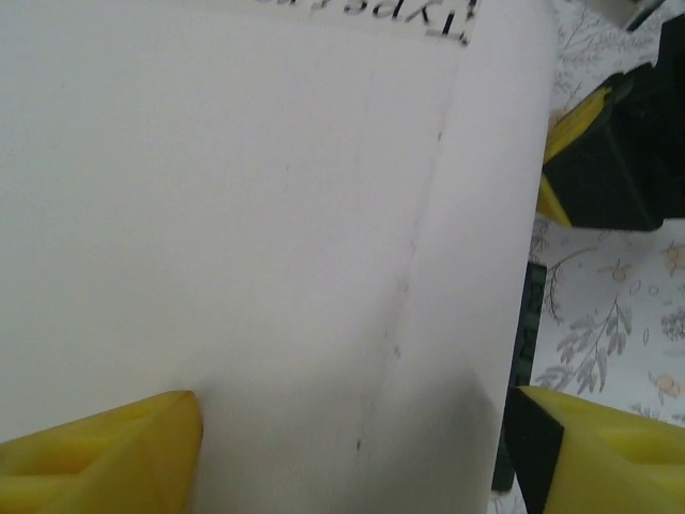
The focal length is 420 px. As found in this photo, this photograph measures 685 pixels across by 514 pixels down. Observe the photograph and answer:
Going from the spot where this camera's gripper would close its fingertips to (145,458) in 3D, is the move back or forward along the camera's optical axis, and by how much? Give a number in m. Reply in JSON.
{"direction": "back", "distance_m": 0.023}

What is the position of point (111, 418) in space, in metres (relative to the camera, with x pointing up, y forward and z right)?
(-0.030, 0.077, -0.044)

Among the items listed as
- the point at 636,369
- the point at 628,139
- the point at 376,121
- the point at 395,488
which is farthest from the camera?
the point at 636,369

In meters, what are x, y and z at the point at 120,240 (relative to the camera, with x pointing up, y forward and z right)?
(0.005, 0.110, -0.060)

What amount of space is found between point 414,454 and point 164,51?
133 millimetres

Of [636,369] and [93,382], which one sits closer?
[93,382]

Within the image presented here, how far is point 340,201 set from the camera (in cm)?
10.9

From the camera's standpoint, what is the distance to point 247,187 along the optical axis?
0.365ft

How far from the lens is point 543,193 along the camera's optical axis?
201mm

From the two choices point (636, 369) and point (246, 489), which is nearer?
point (246, 489)

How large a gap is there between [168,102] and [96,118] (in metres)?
0.02

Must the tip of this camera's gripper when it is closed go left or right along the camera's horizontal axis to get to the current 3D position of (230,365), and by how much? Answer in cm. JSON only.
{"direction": "left", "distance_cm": 2.9}

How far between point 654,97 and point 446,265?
0.12 metres

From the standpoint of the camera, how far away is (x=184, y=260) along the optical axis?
4.21 inches

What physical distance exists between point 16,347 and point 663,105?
226mm

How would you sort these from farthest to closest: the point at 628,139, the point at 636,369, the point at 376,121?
the point at 636,369 → the point at 628,139 → the point at 376,121

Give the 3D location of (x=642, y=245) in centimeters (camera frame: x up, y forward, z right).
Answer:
(0.9, 29.5, 21.2)

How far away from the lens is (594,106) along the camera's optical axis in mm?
189

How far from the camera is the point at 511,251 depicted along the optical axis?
107mm

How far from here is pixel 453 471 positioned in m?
0.09

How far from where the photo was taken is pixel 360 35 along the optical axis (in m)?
0.12

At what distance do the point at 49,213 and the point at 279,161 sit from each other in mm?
66

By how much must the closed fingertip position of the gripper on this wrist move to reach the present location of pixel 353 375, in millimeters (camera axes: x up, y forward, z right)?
(7, 3, 0)

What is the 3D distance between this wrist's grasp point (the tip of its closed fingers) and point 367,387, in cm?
0.6

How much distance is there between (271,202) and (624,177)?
15.4 cm

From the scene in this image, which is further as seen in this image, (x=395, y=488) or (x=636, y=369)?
(x=636, y=369)

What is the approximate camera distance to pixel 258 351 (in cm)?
9.9
